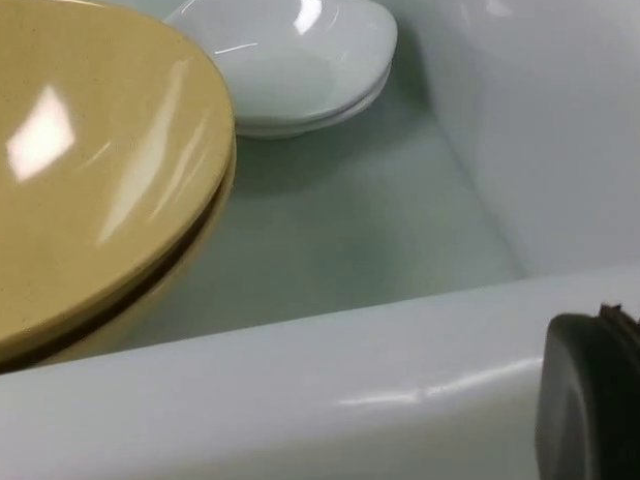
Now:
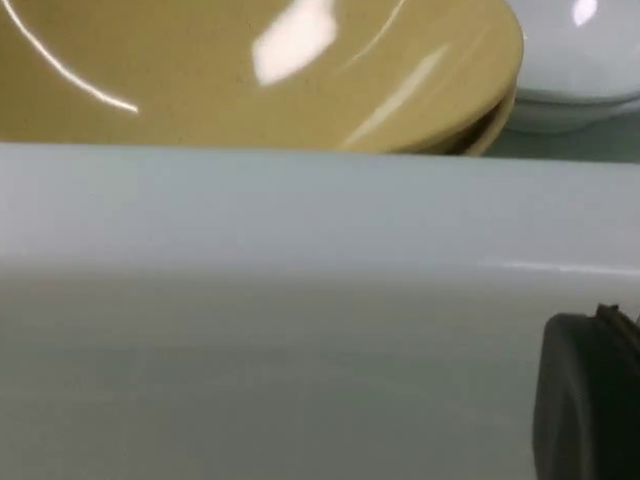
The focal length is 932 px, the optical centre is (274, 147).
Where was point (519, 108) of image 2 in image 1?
[250, 134]
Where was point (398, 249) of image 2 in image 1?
[106, 459]
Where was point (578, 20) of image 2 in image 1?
[300, 27]
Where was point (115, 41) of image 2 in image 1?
out of view
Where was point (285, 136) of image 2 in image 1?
[52, 215]
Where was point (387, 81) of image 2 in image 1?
[132, 151]
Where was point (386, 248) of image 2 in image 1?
[97, 460]
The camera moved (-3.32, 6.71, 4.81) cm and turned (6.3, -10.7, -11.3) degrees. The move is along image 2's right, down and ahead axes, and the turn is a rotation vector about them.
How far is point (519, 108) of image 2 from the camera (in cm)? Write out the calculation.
Match in image 1: (250, 134)
Lens distortion: small
Corrected for the turn = (250, 134) rotated by (-6.3, 10.7, 11.3) degrees = (418, 250)
Disparity in y = 250 - 108 = 142 px
Pixels from centre = 250 - 147 = 103 px
Depth = (focal length * move down - pixels from centre * move ahead) / disparity = (932 * 6.71 - 103 * 4.81) / 142 = (6253.72 - 495.43) / 142 = 5758.29 / 142 = 40.6 cm
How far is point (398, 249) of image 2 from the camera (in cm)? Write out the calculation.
Match in image 1: (106, 459)
Lens distortion: small
Corrected for the turn = (106, 459) rotated by (-6.3, 10.7, 11.3) degrees = (209, 546)
Disparity in y = 546 - 249 = 297 px
Pixels from centre = 546 - 147 = 399 px
Depth = (focal length * move down - pixels from centre * move ahead) / disparity = (932 * 6.71 - 399 * 4.81) / 297 = (6253.72 - 1919.19) / 297 = 4334.53 / 297 = 14.6 cm
